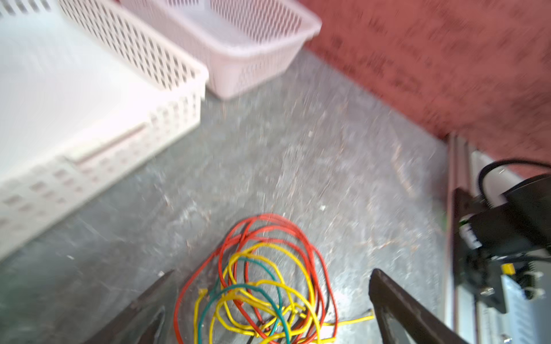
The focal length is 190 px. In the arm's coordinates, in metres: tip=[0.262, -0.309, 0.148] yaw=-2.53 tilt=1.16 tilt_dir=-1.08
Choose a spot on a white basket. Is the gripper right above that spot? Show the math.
White basket: pixel (89, 117)
Going straight down, the gripper lands at: (242, 306)
Error right in the image ≈ -0.218 m
Error up in the image ≈ 0.187 m
Image right, in the arm's axes = (cos(yaw), sin(yaw)) = (cos(-2.53), sin(-2.53)) = (-0.819, -0.574)
Image up, in the arm's axes = (-sin(yaw), cos(yaw)) = (0.574, -0.819)
Move = error right × image right + error up × image up = -0.218 × (-0.819, -0.574) + 0.187 × (0.574, -0.819) = (0.286, -0.028) m
New position = tip + move = (0.262, -0.309) + (0.286, -0.028) = (0.548, -0.337) m
Distance to move = √(0.286² + (-0.028)²) = 0.287 m
Lined up (within 0.02 m)? 0.287 ≥ 0.02, so no
